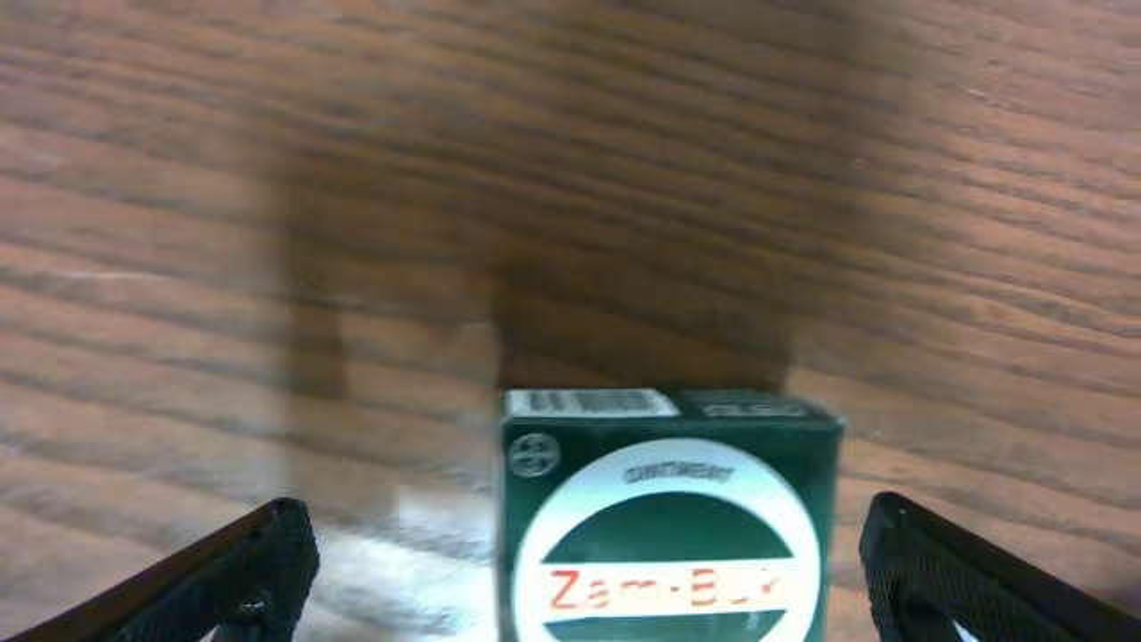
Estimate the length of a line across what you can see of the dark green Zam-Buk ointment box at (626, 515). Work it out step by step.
True size ≈ 6.0 cm
Opposite edges: (505, 515), (831, 515)
Size in pixels = 831 - 505 = 326 px
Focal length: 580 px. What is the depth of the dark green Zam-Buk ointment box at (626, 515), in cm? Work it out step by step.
Depth = focal length × true size / size in pixels = 580 × 6.0 / 326 = 10.7 cm
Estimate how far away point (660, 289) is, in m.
0.128
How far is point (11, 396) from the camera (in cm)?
11.8
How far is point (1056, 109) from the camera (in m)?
0.132
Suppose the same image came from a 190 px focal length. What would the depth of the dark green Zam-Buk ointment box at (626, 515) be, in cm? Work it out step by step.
Depth = focal length × true size / size in pixels = 190 × 6.0 / 326 = 3.5 cm
